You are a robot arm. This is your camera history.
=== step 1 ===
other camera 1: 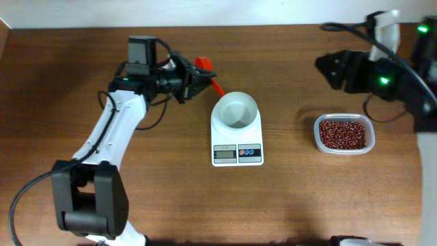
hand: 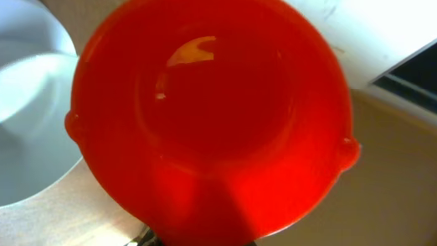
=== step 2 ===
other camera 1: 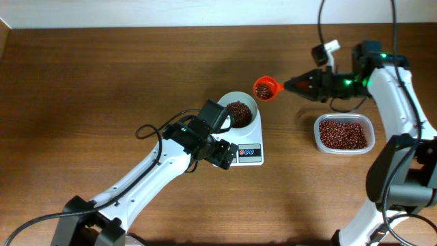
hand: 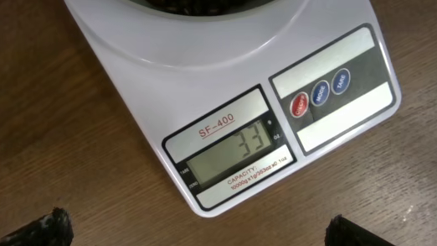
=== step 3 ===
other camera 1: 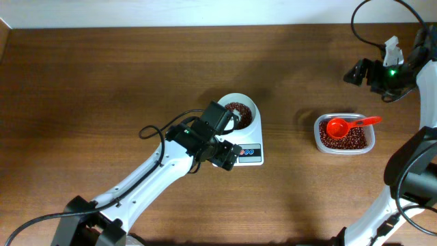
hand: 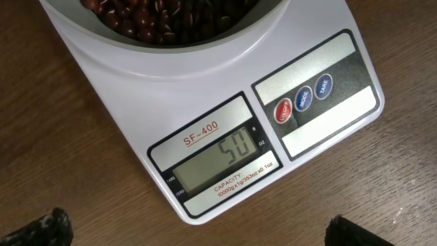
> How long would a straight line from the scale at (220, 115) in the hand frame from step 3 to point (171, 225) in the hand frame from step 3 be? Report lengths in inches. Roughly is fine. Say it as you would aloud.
Three inches
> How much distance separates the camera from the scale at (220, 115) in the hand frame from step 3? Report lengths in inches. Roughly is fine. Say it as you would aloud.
Six inches
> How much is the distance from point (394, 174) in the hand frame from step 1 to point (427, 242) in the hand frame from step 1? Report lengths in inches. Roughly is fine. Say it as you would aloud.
Nine inches
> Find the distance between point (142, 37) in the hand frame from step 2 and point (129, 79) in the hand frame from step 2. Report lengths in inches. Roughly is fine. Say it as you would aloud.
One inch
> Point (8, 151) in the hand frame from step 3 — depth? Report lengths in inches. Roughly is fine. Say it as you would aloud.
Seven inches
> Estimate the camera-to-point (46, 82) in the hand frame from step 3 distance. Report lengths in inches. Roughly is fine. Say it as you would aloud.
Seven inches
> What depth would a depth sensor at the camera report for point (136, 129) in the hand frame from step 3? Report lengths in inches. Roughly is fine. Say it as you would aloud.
Six inches
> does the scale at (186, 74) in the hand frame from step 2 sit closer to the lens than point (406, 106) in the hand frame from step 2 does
Yes
